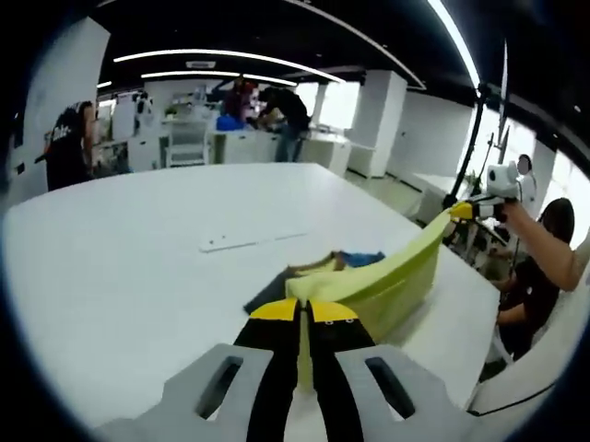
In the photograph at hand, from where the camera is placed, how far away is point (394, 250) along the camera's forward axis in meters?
0.513

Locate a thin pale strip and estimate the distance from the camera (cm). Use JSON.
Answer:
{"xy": [251, 241], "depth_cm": 43.2}

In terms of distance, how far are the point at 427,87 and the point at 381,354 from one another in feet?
17.302

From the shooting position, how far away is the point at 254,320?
0.084 meters

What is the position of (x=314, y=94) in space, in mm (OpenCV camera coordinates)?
(367, -3834, 5158)

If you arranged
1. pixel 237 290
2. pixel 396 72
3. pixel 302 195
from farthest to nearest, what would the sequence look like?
pixel 396 72, pixel 302 195, pixel 237 290

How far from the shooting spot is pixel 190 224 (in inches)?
17.18

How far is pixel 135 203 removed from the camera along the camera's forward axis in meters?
0.449

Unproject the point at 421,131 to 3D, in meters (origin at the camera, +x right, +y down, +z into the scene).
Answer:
(2.792, -2.062, 3.655)

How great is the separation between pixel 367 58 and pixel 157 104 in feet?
18.187

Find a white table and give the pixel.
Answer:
(129, 266)

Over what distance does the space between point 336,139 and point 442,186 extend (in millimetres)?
1823

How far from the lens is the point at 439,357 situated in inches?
8.89

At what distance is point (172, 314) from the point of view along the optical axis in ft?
0.764

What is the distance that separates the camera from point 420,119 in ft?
11.766

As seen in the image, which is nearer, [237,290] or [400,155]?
[237,290]

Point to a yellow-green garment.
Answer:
(398, 276)

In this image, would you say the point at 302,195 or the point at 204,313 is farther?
the point at 302,195

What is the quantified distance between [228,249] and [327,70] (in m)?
5.462

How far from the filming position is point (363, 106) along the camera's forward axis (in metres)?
3.616
